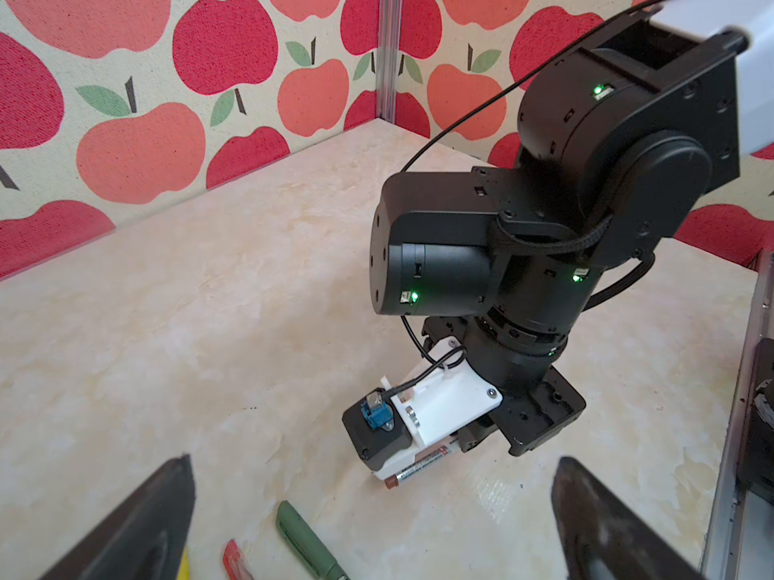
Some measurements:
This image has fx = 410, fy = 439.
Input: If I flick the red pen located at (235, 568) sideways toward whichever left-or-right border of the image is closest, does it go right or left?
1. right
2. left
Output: 2
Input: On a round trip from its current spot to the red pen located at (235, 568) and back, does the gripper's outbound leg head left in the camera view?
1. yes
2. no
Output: 1
